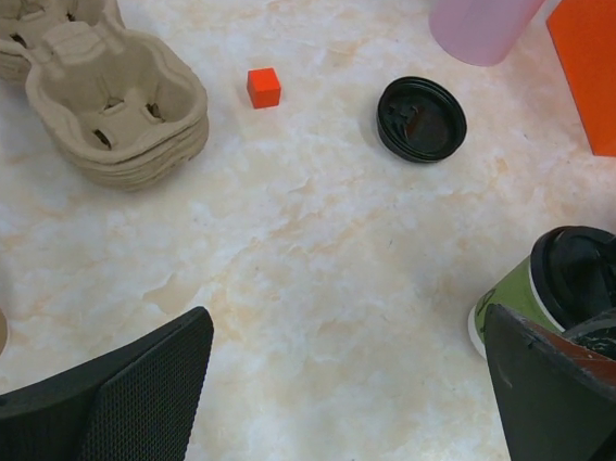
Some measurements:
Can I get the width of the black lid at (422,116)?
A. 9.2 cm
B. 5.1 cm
A
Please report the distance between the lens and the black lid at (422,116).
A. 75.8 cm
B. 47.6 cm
B
